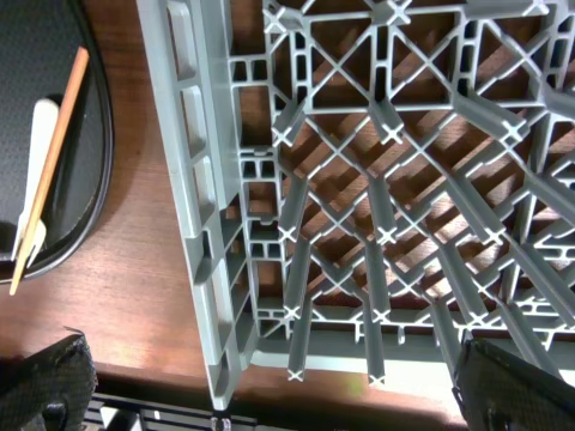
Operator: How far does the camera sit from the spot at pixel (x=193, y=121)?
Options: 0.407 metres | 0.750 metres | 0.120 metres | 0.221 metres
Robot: 0.221 metres
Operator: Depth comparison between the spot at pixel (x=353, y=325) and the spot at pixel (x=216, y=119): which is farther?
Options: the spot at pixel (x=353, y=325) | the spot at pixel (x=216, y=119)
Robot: the spot at pixel (x=353, y=325)
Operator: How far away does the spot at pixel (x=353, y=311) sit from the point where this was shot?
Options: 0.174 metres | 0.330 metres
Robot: 0.330 metres
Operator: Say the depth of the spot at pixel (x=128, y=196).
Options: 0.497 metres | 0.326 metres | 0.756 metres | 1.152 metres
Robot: 0.326 metres
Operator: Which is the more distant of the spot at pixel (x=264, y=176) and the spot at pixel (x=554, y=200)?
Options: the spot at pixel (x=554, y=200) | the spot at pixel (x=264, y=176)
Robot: the spot at pixel (x=264, y=176)
